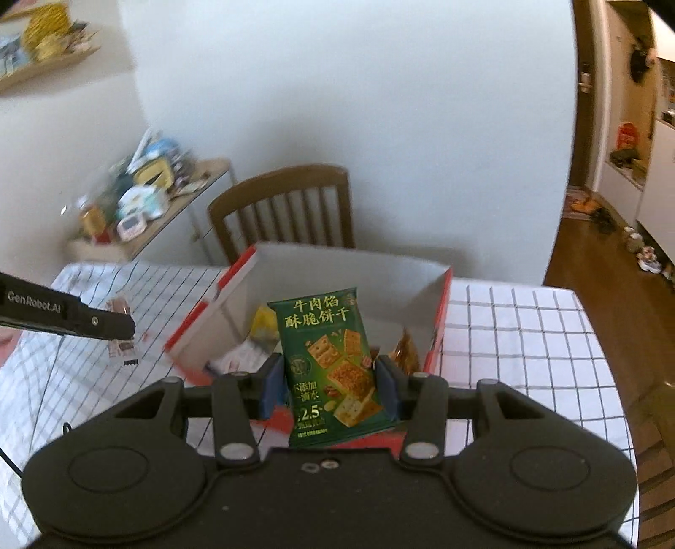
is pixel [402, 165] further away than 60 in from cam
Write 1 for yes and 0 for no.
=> 0
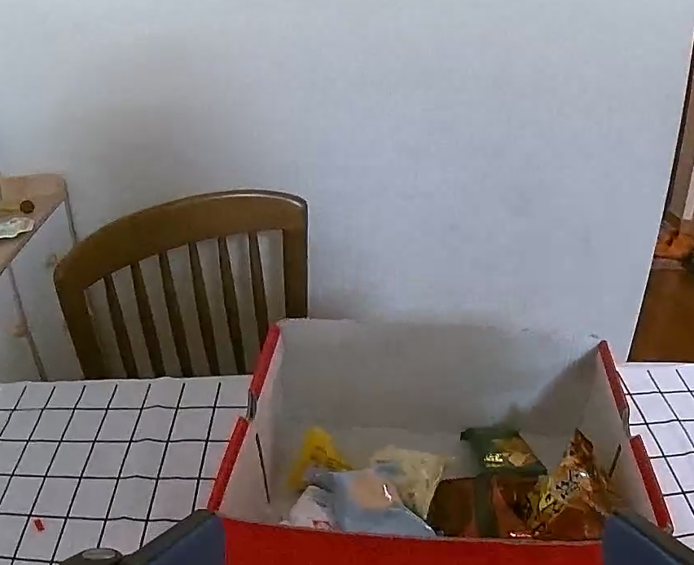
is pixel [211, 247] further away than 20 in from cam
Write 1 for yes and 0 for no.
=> 1
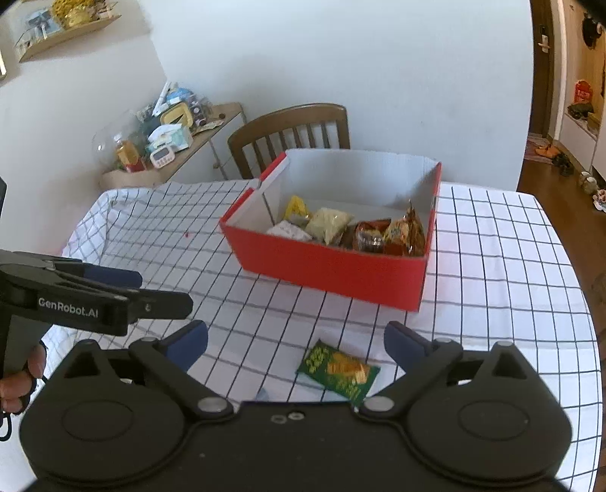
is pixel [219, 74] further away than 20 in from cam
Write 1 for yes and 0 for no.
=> 1
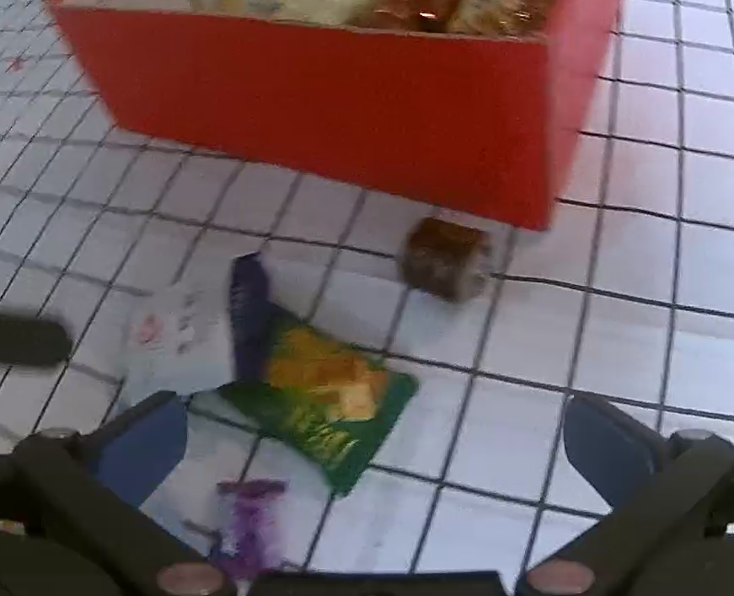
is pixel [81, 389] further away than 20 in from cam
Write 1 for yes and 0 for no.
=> 0
